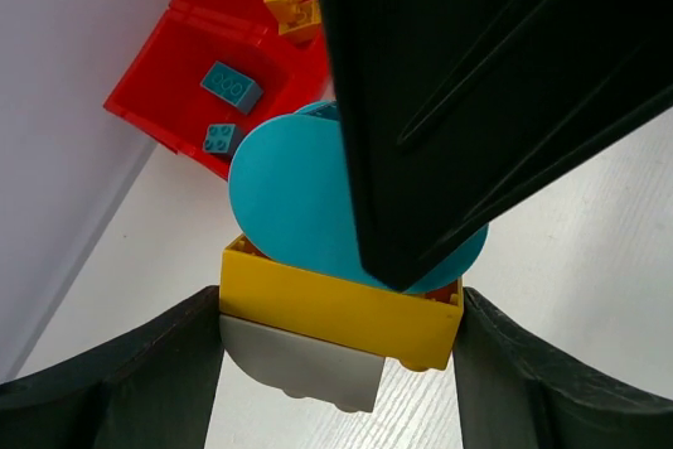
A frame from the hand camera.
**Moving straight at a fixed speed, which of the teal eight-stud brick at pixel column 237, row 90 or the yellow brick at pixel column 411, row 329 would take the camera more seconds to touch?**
the teal eight-stud brick

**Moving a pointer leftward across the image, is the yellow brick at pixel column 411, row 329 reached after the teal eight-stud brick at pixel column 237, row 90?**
no

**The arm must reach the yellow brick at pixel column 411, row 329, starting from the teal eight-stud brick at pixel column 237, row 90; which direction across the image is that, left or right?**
right

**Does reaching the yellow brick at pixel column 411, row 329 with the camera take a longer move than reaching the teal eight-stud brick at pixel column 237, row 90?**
no

